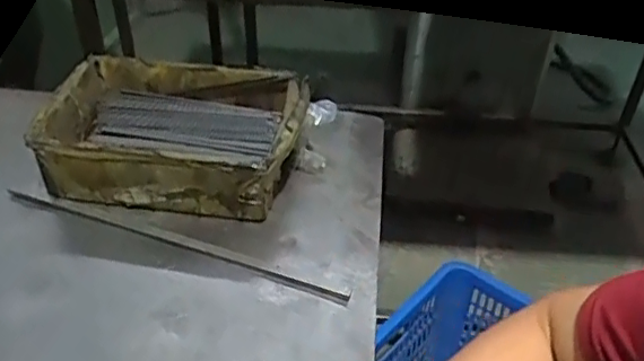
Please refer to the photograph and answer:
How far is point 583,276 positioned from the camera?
1512mm

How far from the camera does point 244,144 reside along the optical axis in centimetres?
64.4

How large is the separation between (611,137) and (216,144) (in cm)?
121.7

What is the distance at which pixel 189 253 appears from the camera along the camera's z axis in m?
0.575

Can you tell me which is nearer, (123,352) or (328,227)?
(123,352)

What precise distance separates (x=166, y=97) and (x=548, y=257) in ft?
3.620

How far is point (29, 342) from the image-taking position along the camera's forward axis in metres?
0.500

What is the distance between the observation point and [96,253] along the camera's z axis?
1.860 feet

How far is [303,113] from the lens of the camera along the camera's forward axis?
2.112 ft

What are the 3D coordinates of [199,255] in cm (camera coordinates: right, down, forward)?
(-11.2, 6.8, 57.4)

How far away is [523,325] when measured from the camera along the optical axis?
385 mm

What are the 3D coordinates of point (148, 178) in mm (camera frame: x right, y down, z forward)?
(-166, -2, 604)

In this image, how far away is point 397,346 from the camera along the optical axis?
1.147 meters

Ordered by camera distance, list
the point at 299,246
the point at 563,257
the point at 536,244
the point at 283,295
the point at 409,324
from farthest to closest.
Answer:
the point at 536,244 → the point at 563,257 → the point at 409,324 → the point at 299,246 → the point at 283,295

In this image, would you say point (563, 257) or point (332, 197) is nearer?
point (332, 197)

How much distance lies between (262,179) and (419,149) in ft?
3.545

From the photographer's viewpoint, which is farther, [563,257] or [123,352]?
[563,257]

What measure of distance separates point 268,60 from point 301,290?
1604 millimetres

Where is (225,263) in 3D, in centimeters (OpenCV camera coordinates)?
(-8.8, 7.5, 57.2)

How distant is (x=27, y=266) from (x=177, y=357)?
0.172 meters

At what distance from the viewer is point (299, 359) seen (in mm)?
502

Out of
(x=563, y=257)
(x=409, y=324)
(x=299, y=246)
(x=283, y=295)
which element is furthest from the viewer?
(x=563, y=257)

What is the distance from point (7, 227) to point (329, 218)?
1.002 feet
